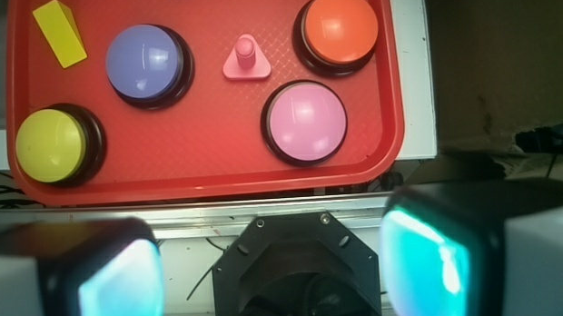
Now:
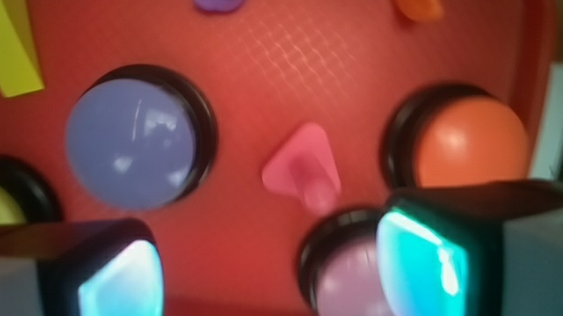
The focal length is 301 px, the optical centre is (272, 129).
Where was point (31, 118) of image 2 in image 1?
[80, 76]
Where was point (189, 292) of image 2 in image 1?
[195, 168]
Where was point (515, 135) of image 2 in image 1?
[360, 5]
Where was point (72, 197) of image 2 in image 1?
[110, 119]
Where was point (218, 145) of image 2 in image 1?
[195, 64]
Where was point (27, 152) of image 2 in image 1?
[79, 97]
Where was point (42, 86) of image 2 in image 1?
[86, 56]
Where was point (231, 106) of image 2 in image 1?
[198, 40]
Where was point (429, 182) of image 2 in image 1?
[316, 42]
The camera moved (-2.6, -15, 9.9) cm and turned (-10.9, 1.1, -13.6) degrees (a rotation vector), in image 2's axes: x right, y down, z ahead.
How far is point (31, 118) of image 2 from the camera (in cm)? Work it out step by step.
In image 1: (80, 76)
Lens distortion: too large to triangulate
Depth by eye ≈ 18.2 cm
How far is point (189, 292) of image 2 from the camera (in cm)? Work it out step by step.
In image 1: (195, 168)
Lens distortion: small
Without the rotation = (195, 168) rotated by (10.9, -1.1, 13.6) degrees = (189, 91)
Parallax in y = 91 - 292 = -201 px
Pixels from centre = 91 - 129 = -38 px
Depth = (focal length × move down - pixels from centre × move ahead) / parallax = (301 × (-15) - (-38) × 9.9) / (-201) = (-4515 - (-376.2)) / (-201) = -4138.8 / (-201) = 20.6 cm
